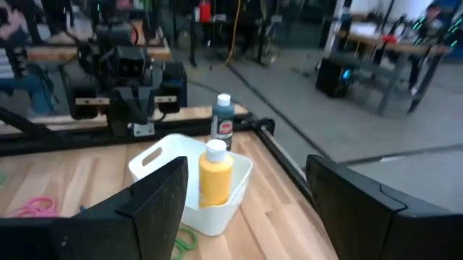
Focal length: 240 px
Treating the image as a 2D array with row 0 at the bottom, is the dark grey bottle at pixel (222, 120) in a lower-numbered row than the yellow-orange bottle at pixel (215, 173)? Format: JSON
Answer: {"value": "no"}
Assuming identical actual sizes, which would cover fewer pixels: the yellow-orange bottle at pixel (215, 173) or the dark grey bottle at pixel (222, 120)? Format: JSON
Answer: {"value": "the dark grey bottle"}
